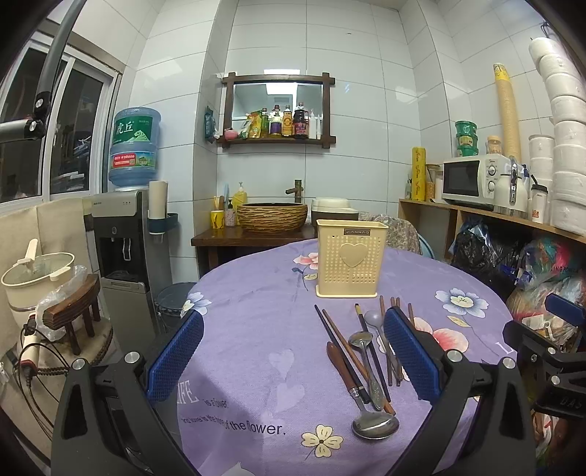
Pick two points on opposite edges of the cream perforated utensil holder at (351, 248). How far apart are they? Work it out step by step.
Real size ≈ 13.0 cm
Opposite edges: (318, 258), (382, 259)
Size in the image = √((382 - 318)² + (259 - 258)²) = 64 px
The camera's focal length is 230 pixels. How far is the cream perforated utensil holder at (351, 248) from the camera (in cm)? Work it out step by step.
Distance = focal length × real size / size in the image = 230 × 13.0 / 64 = 46.7 cm
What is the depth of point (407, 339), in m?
0.081
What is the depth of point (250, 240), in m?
1.028
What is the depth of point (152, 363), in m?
0.061
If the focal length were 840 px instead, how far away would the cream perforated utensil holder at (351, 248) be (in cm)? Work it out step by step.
Distance = focal length × real size / size in the image = 840 × 13.0 / 64 = 170.6 cm
